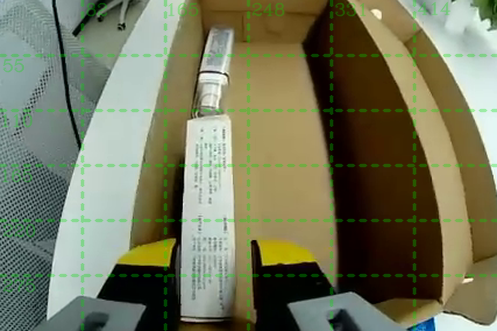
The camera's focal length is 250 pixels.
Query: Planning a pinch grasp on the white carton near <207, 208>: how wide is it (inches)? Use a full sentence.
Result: From the image, the width of the white carton near <207, 208> is estimated at 1.0 inches.
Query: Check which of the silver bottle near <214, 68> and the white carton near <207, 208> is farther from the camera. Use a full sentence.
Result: For the silver bottle near <214, 68> versus the white carton near <207, 208>, the deeper object is the silver bottle.
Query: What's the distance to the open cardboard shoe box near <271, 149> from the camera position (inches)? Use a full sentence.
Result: The camera is separated from the open cardboard shoe box near <271, 149> by 8.2 inches.
